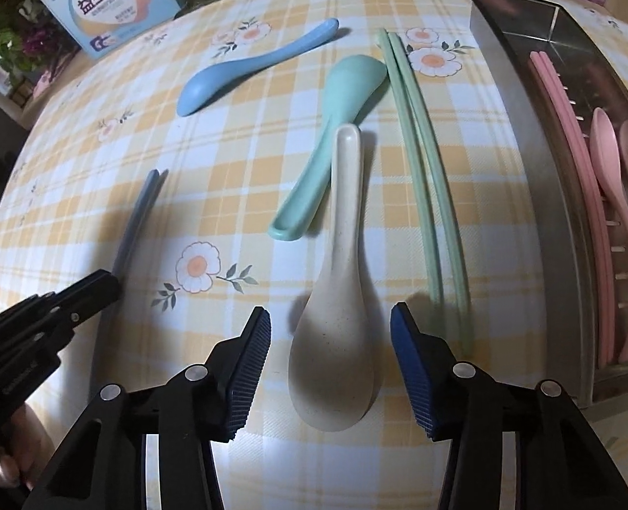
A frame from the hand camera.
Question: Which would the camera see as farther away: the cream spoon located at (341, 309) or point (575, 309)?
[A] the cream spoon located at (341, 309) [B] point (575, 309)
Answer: A

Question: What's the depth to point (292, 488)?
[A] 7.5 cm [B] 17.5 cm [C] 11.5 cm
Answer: C

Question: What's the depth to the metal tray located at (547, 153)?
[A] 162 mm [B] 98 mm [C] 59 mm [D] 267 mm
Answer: B

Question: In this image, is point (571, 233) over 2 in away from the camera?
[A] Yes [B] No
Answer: A

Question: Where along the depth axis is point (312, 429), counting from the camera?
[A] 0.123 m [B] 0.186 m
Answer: A

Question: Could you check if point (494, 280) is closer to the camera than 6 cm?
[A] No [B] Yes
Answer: A

